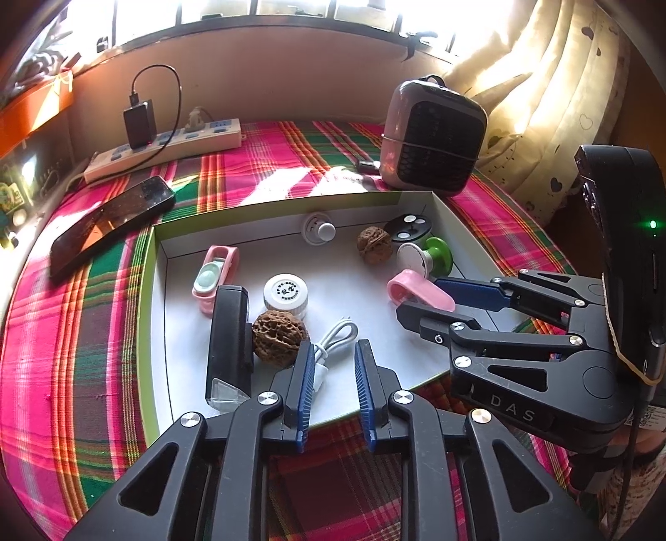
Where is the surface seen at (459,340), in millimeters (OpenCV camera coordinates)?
(58, 26, 105)

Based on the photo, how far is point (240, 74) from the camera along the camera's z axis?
12.76 inches

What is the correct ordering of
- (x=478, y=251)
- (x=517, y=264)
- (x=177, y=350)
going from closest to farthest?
(x=177, y=350)
(x=478, y=251)
(x=517, y=264)

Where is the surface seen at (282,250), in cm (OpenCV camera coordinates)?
(-3.8, -2.5, 19.3)

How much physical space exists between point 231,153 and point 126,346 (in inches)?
10.81

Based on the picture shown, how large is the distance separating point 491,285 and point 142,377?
7.93 inches

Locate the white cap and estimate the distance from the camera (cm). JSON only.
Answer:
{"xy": [286, 294], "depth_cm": 14.9}

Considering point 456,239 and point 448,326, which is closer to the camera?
point 448,326

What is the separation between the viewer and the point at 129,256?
0.168 metres

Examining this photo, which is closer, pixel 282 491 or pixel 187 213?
pixel 282 491

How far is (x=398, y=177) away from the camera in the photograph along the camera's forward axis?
0.259 meters

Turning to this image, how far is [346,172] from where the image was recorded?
0.289 m

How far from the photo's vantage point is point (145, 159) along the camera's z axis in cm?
25.3

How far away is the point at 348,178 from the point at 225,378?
0.247 metres

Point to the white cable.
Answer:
[335,339]

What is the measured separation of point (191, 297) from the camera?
15.6 centimetres

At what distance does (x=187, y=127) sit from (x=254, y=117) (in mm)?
160

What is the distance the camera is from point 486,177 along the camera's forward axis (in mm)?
401

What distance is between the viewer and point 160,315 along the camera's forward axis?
5.34 inches
